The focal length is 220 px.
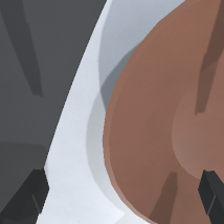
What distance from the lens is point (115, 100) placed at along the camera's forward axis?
92 mm

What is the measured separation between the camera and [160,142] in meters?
0.120

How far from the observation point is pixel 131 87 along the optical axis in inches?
3.62

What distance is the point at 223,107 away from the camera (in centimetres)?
11.1

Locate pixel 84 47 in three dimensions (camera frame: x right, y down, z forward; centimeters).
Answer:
(-1.4, -3.2, 10.7)

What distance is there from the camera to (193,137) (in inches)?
4.76

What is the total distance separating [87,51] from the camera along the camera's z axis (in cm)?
10.7

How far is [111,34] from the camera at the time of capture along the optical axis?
10.2cm

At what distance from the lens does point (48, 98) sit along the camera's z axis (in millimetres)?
121

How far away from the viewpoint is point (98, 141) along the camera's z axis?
0.130m
